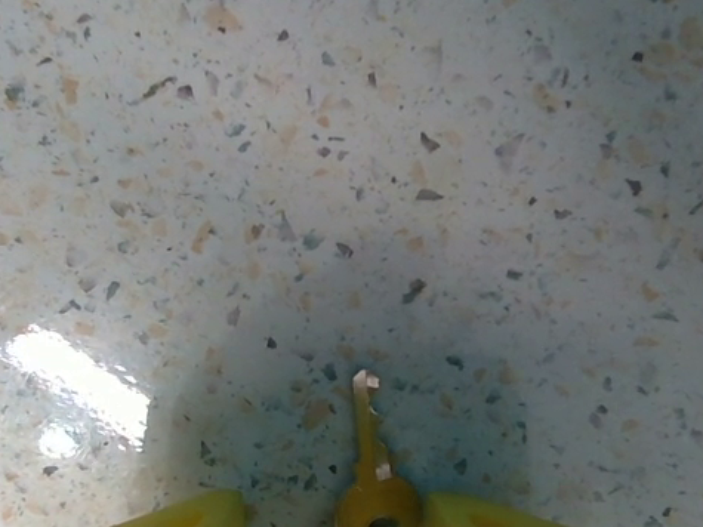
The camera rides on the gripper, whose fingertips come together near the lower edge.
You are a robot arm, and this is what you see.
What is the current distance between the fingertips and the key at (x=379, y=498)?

~0.009 meters

